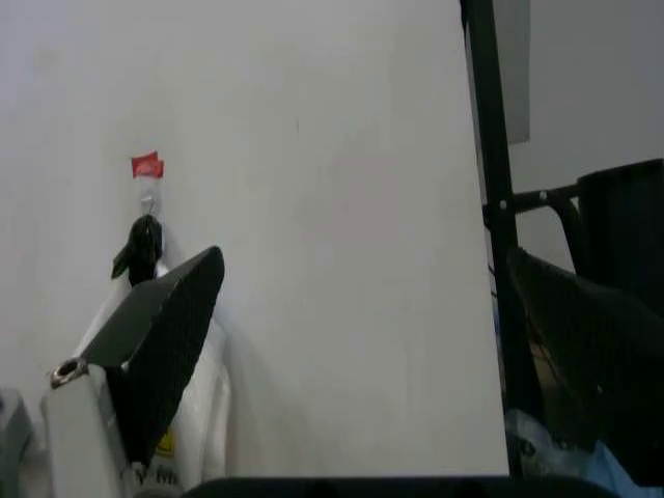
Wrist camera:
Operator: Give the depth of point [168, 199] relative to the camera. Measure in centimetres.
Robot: 54.7 cm
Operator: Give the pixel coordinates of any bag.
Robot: [213, 383]
